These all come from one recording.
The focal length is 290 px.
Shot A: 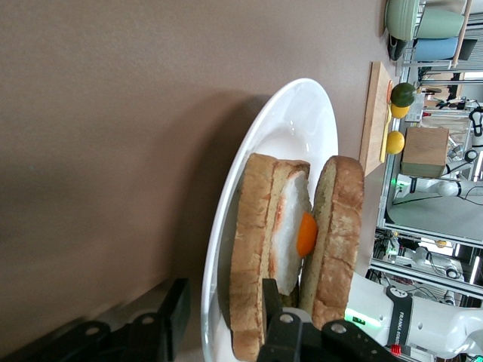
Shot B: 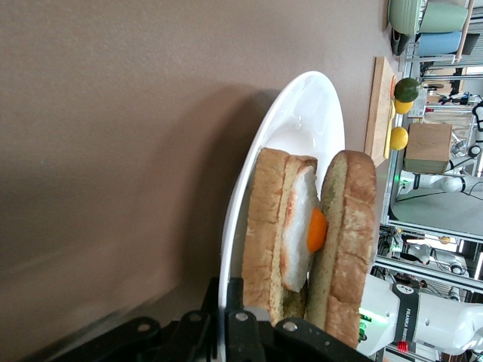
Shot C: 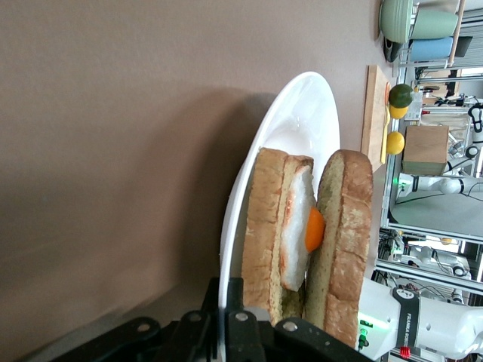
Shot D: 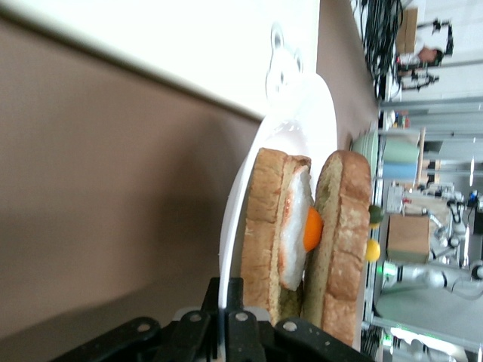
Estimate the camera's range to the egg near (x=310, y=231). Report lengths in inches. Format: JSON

{"result_in": 7.7}

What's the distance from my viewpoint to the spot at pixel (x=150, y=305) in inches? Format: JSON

{"result_in": 7.2}

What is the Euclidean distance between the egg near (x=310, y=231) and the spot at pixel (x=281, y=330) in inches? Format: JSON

{"result_in": 3.8}

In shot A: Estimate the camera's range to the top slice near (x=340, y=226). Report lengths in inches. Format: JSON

{"result_in": 6.7}

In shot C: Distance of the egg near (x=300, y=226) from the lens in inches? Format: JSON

{"result_in": 7.5}

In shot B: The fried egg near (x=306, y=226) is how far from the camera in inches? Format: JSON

{"result_in": 7.7}

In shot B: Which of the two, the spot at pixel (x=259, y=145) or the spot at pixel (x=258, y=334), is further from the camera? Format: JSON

{"result": "spot at pixel (x=259, y=145)"}

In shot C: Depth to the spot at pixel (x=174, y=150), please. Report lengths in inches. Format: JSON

{"result_in": 5.5}

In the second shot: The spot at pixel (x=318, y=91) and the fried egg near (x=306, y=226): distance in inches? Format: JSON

{"result_in": 3.7}

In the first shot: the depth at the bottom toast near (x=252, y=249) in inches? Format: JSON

{"result_in": 6.4}

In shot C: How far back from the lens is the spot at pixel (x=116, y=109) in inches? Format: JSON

{"result_in": 4.3}

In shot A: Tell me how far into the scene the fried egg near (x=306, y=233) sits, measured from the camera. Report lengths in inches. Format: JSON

{"result_in": 8.1}

